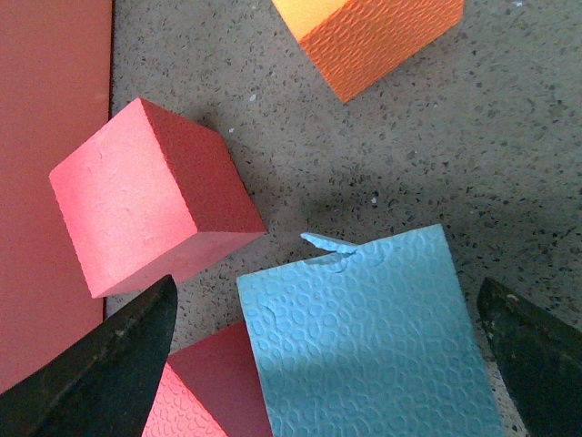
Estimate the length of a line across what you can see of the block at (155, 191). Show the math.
Physical size ≈ 7.8 cm
Edge pixels: (69, 233), (229, 156)
Size in pixels = √((229 - 69)² + (233 - 156)²) = 178 px
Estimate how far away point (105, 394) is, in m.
0.07
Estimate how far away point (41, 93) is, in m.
0.18
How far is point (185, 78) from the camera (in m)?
0.20
